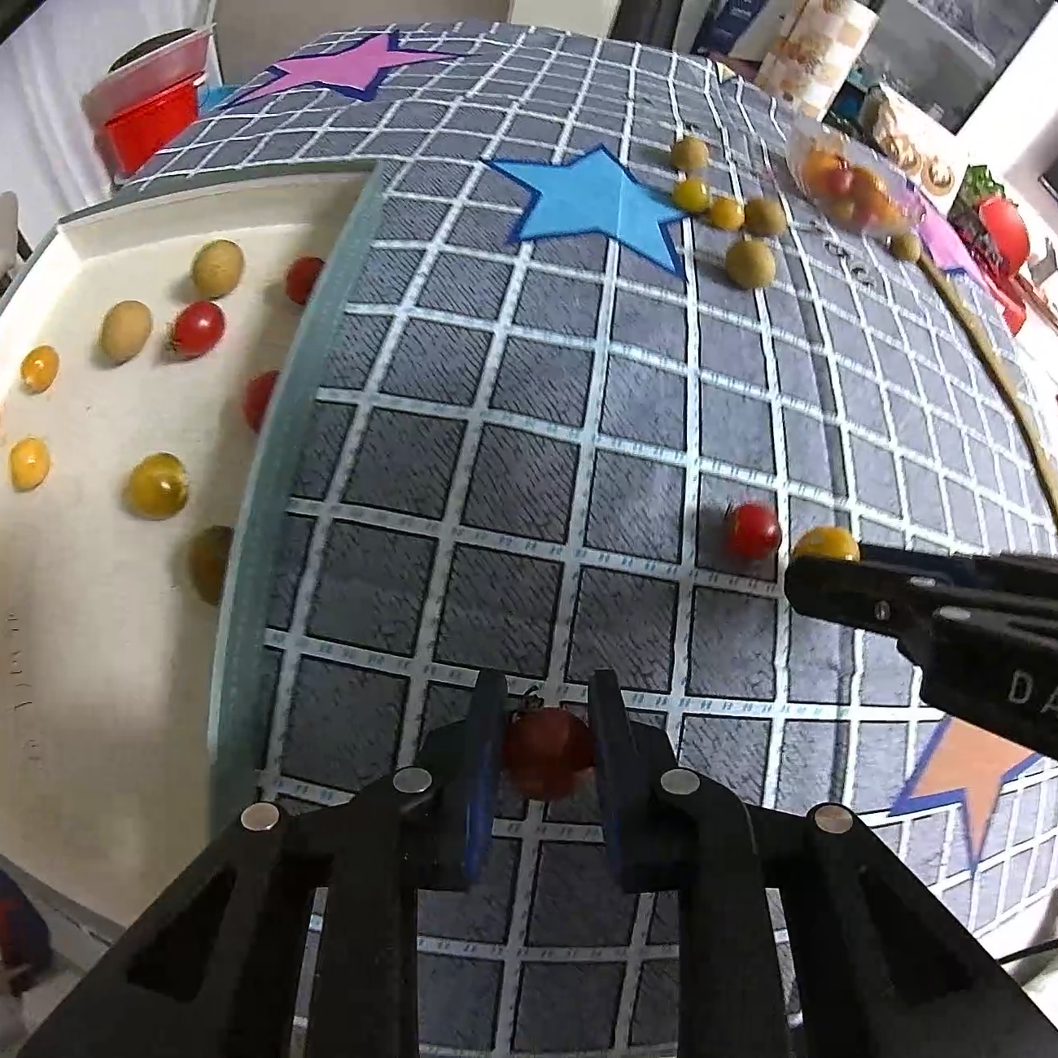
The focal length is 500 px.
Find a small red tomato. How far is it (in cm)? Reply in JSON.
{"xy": [201, 325], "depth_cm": 13.9}
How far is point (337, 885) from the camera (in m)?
0.053
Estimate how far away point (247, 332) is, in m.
0.159
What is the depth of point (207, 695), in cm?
12.2
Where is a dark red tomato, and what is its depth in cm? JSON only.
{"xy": [753, 534], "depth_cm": 15.9}
